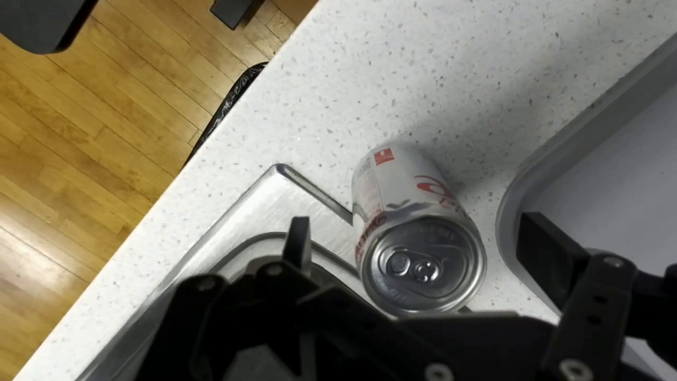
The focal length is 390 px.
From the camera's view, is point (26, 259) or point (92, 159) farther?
point (26, 259)

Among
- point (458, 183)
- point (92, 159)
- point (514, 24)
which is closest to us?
point (514, 24)

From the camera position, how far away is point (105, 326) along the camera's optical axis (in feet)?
1.01

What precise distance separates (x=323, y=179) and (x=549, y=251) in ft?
0.51

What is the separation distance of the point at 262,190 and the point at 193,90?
94.5cm

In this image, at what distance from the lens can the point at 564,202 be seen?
262 mm

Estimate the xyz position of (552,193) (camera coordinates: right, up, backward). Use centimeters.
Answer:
(14.2, -0.5, -26.0)

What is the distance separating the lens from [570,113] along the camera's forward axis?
24.4 centimetres

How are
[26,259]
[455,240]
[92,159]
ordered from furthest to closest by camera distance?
[26,259]
[92,159]
[455,240]

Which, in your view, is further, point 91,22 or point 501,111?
point 91,22

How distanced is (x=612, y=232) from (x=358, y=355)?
0.27m

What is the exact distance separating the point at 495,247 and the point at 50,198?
138.5 cm

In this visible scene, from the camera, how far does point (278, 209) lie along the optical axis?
268 mm

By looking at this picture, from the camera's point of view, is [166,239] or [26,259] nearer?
[166,239]

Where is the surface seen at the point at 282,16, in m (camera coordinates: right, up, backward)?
(-0.158, 0.446, -1.016)

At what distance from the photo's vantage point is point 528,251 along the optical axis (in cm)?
15.2

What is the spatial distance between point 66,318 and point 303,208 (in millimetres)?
215

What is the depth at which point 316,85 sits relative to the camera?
0.785 feet

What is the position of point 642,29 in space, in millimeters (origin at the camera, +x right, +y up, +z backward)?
(176, 92, -226)

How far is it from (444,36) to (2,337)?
187.2 centimetres

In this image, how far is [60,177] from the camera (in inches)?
46.62

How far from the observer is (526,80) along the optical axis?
0.24m

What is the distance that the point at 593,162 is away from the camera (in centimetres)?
25.2
